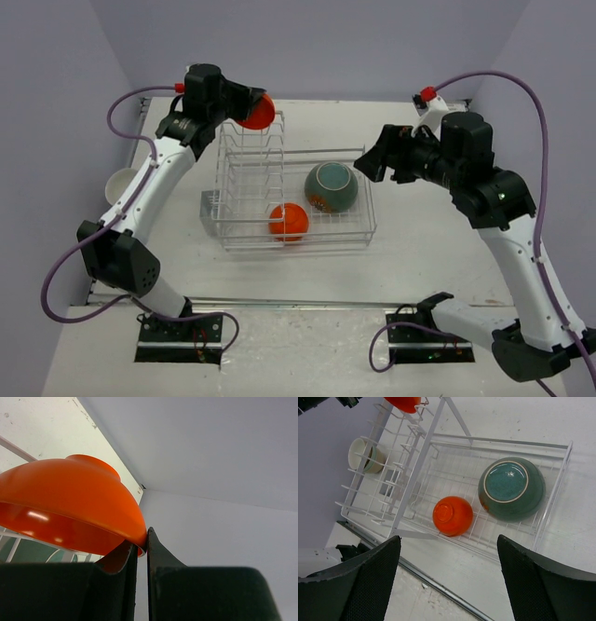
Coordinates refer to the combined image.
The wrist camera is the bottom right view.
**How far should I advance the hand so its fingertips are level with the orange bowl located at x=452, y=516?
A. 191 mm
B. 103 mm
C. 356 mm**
A

